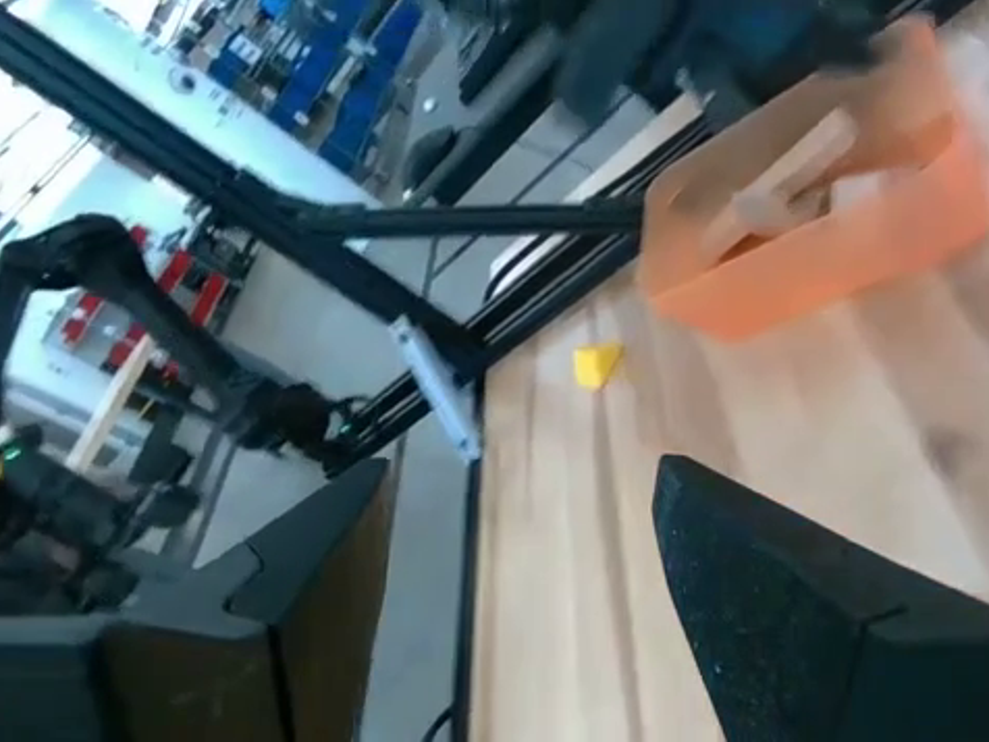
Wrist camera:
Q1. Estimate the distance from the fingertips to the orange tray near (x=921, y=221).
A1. The fingertips are 337 mm from the orange tray near (x=921, y=221).

